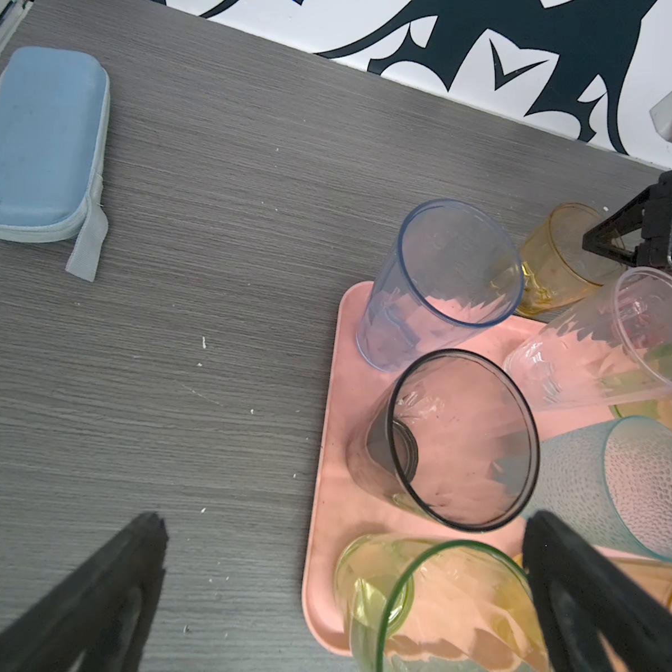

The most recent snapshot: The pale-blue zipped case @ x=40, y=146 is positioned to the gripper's left.
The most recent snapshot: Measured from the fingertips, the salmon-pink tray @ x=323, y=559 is 21.7cm away.
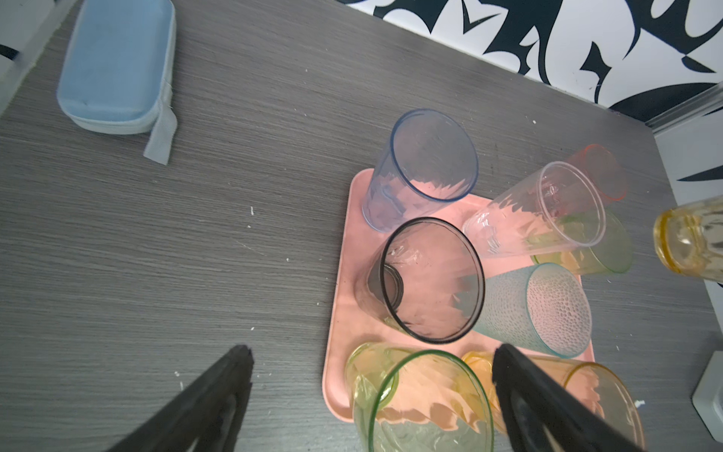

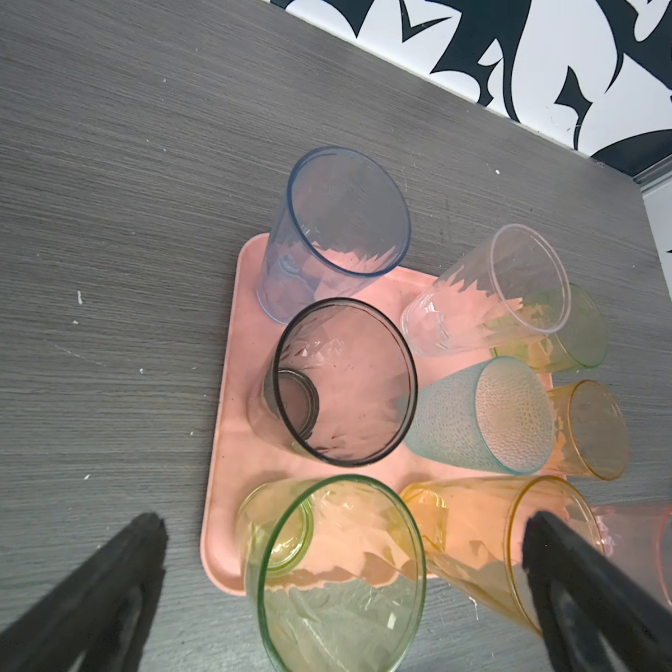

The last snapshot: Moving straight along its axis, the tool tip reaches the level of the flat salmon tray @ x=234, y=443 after 16.3cm.
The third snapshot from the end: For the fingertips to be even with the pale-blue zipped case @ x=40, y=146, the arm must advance 26.6cm.
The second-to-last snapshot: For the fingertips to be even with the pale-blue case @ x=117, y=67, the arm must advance 23.5cm.
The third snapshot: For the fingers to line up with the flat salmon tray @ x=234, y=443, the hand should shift 8.2cm left.
